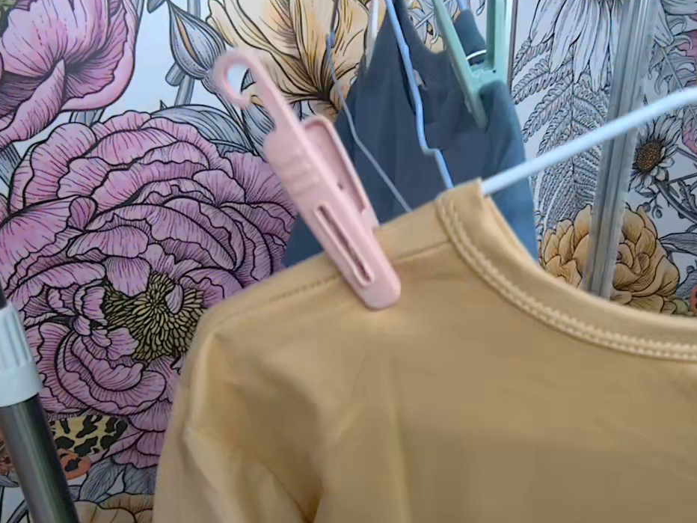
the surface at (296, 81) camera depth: 579 mm
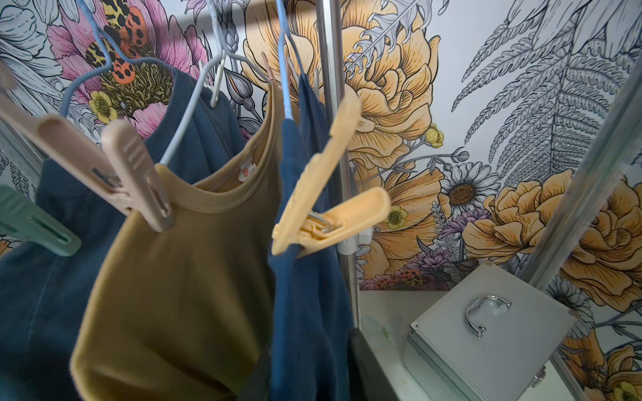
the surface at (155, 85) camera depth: 437 mm
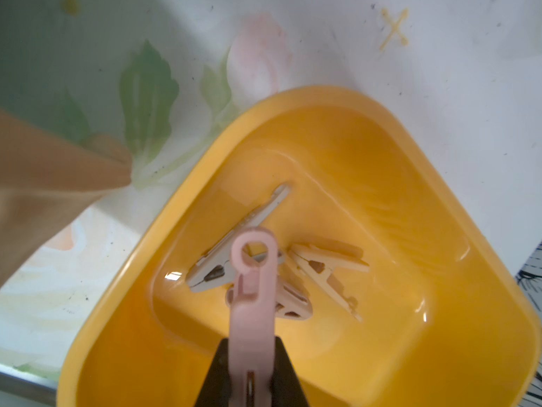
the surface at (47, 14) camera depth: 99 mm
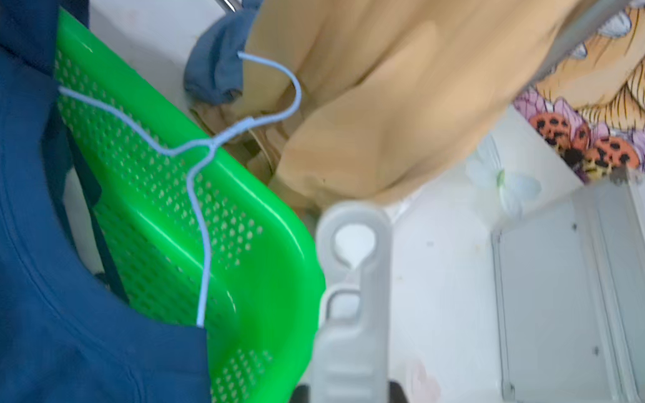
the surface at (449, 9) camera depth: 288 mm
